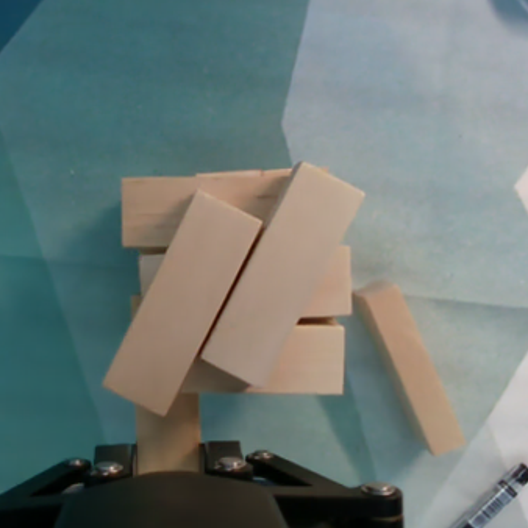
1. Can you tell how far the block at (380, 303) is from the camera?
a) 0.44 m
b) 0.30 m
b
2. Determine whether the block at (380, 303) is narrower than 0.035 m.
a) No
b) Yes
b
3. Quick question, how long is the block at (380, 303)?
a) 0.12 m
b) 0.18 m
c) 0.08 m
c
